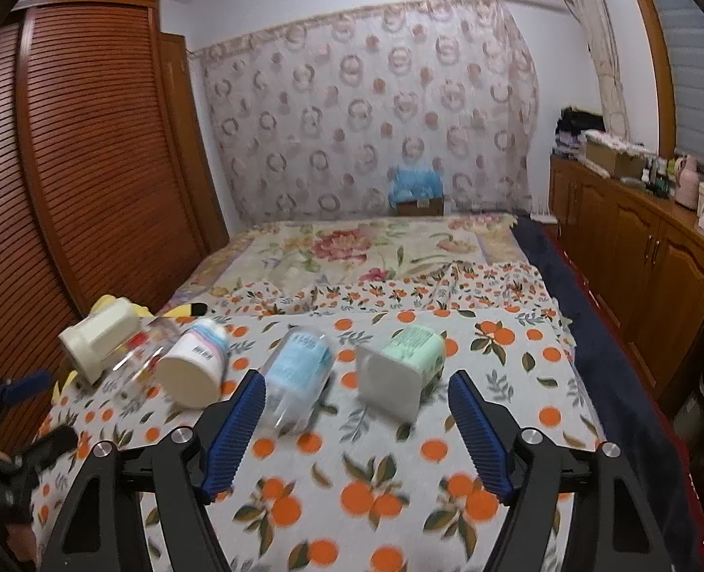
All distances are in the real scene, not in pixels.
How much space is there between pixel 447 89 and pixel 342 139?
0.788m

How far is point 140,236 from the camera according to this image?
947 millimetres

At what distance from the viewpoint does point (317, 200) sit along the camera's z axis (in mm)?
2126

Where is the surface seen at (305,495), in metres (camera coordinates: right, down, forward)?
(-0.035, 0.155, 0.182)

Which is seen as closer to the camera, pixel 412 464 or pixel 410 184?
pixel 412 464

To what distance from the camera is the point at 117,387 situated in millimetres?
298

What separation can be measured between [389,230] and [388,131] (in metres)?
0.957

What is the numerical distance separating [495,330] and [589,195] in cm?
159.7

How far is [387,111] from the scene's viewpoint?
1.730m

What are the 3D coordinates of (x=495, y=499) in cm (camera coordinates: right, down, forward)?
(10.0, 14.8, 15.3)

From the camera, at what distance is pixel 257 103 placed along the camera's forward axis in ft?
5.852

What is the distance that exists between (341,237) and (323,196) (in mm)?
929

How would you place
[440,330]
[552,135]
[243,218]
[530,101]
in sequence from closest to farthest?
[440,330]
[530,101]
[552,135]
[243,218]

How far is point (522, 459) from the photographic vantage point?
0.199 feet

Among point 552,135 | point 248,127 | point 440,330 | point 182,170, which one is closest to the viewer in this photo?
point 440,330

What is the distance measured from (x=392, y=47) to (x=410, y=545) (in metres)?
2.185

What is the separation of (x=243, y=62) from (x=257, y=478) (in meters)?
2.380

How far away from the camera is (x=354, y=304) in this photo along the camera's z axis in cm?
85.5

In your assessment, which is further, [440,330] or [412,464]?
[440,330]

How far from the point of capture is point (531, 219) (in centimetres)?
118.8

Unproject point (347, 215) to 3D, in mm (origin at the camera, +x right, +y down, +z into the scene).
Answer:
(-31, -514, 2150)

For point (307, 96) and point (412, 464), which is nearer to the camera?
point (412, 464)

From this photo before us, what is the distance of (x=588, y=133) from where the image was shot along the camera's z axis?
1.101m
